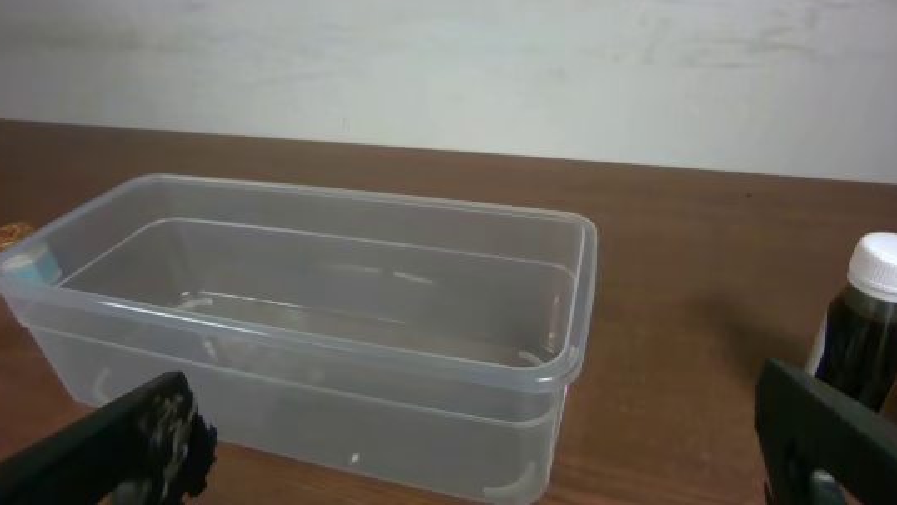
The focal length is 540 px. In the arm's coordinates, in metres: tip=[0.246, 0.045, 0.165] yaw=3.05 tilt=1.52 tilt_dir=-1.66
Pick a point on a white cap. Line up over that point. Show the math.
White cap: at (894, 267)
Where the gripper would land: below the picture
Error right in the picture ≈ 0.195 m
Error up in the picture ≈ 0.135 m
Picture right, in the arm's axes = (cos(yaw), sin(yaw)) = (cos(3.05), sin(3.05)) = (-0.996, 0.091)
Picture up, in the arm's axes = (-sin(yaw), cos(yaw)) = (-0.091, -0.996)
Move = error right · picture right + error up · picture up = 0.195 · (-0.996, 0.091) + 0.135 · (-0.091, -0.996) = (-0.207, -0.117) m
New position = tip + move = (0.246, 0.045) + (-0.207, -0.117) = (0.039, -0.072) m
Distance to move = √((-0.207)² + (-0.117)²) = 0.238 m
Lined up to begin with (within 0.02 m)? 0.238 ≥ 0.02, so no
